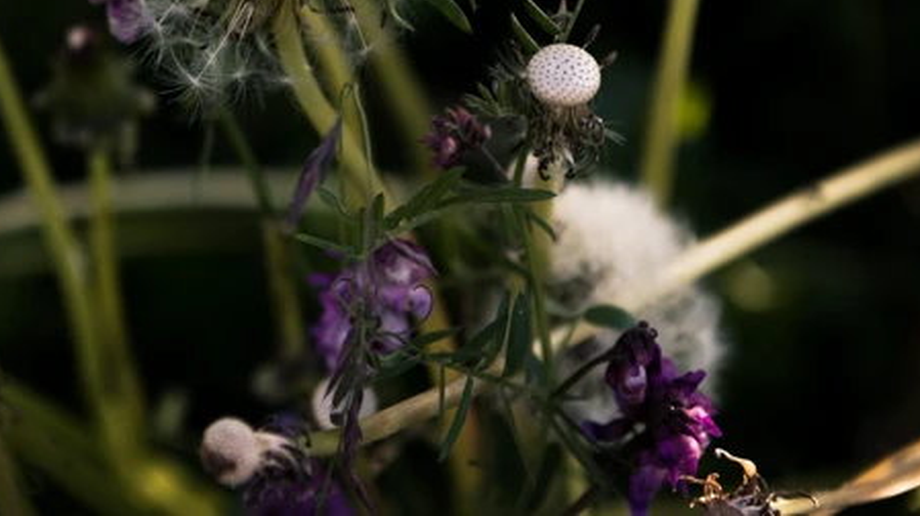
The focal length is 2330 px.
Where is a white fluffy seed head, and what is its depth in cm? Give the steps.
Position in the image: (621, 271)
Endpoints: (584, 183), (712, 394)
Apparent span = sqrt((712 - 584)^2 + (394 - 183)^2) = 247 px
True span: about 3.8 cm
Distance = focal length * true span / apparent span = 2330 * 3.8 / 247 = 35.8 cm
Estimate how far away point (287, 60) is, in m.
0.299
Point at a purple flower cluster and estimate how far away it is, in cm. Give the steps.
Position in the image: (373, 299)
Endpoints: (316, 347), (427, 256)
Apparent span = sqrt((427 - 316)^2 + (347 - 256)^2) = 144 px
True span: about 1.9 cm
Distance = focal length * true span / apparent span = 2330 * 1.9 / 144 = 30.7 cm
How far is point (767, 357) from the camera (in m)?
0.473
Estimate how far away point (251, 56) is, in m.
0.305
